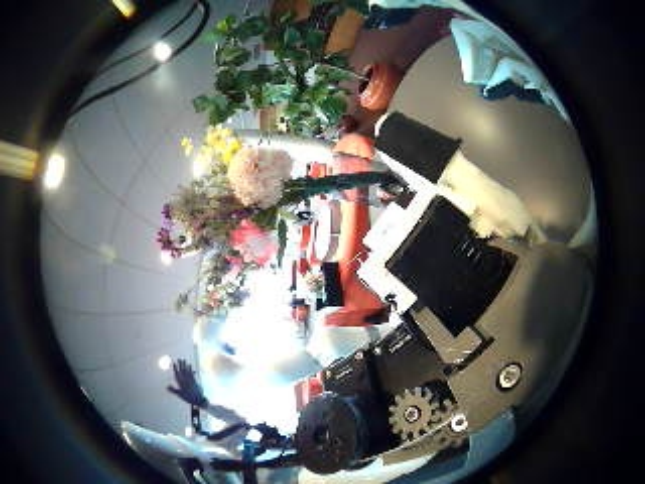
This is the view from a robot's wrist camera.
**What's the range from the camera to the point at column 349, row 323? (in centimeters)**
Around 143.1 cm.

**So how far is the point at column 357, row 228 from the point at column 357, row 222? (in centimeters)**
It's about 4.3 cm.

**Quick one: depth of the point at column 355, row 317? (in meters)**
The depth is 1.412 m.

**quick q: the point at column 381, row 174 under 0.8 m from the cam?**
Yes.

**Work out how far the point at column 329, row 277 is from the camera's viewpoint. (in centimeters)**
Looks like 118.5 cm.

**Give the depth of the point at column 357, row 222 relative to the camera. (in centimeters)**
105.9 cm from the camera.

